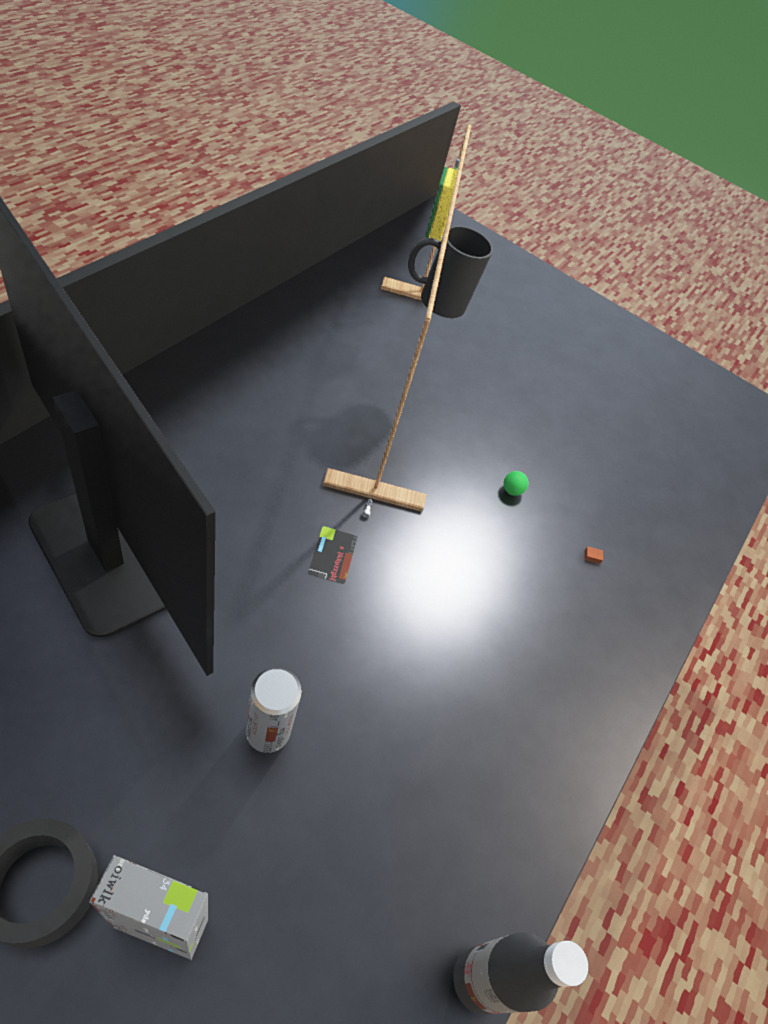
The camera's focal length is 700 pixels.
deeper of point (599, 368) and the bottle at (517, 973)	Point (599, 368)
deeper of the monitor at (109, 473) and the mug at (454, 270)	The mug
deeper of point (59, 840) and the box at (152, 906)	Point (59, 840)
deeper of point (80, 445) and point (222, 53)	Point (222, 53)
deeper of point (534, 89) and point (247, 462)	Point (534, 89)
